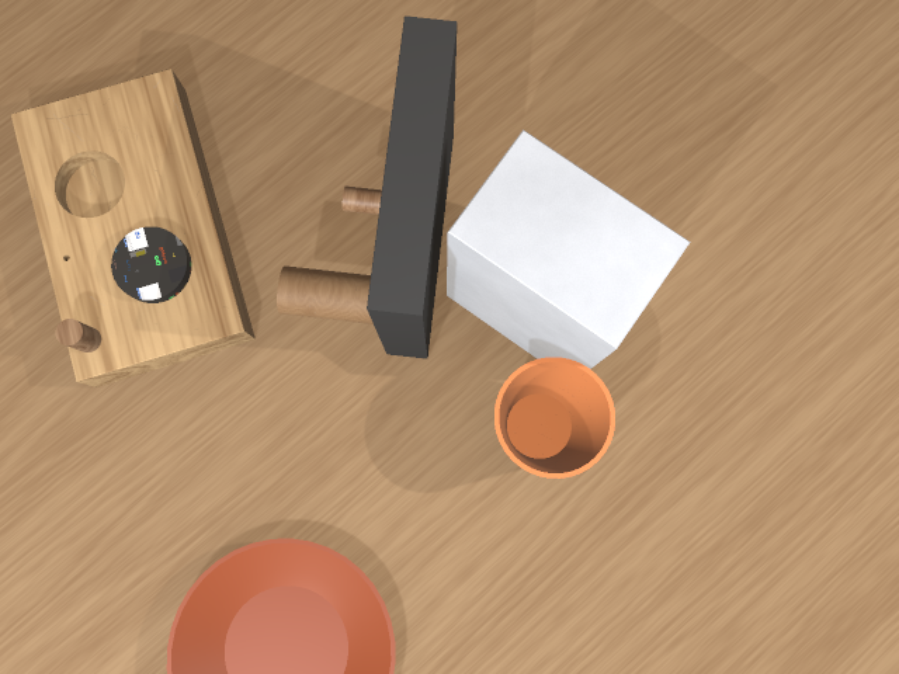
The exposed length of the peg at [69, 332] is 3.2 centimeters.
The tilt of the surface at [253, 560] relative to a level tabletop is 36°.
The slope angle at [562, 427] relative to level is 1°.
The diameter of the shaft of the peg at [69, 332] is 1.7 centimeters.
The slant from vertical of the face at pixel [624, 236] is 90°.
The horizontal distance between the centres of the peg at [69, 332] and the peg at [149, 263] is 6.6 centimeters.
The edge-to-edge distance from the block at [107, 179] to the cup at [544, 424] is 18.0 centimeters.
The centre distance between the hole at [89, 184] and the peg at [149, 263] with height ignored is 7.6 centimeters.
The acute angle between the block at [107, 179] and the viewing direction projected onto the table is 20°.
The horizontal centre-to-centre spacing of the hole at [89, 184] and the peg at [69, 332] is 11.0 centimeters.
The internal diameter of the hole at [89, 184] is 4.9 centimeters.
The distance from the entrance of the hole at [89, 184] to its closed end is 1.9 centimeters.
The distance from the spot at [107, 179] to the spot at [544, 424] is 35.8 centimeters.
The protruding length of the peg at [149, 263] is 1.2 centimeters.
